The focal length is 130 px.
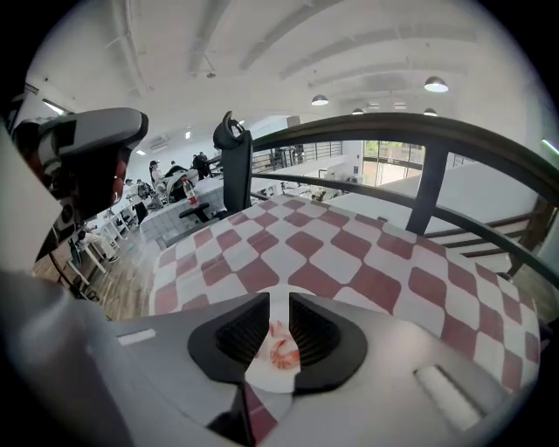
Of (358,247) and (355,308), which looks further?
(358,247)

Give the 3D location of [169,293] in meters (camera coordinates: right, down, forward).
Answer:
(-0.244, 0.153, 0.229)

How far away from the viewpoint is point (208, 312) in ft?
0.217

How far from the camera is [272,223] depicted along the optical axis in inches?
15.87

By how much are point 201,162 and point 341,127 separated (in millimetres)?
2337

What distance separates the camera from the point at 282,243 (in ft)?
1.050

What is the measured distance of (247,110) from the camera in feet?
10.156

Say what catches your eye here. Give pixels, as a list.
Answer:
- plate (272, 381)
- shrimp (281, 349)

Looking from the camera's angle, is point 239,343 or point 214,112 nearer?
point 239,343

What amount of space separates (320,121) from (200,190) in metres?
1.040

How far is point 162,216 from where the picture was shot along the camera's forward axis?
2.566ft

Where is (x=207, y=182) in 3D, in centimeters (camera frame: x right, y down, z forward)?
(-76.5, -47.1, 129.5)

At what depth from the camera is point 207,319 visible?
5.8 centimetres

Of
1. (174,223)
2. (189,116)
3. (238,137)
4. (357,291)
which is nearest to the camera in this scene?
(357,291)

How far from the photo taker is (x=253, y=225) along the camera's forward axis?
0.412 metres

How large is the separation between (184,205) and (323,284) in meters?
1.042

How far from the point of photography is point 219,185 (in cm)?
103.6

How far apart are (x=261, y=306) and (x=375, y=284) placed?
0.669 feet
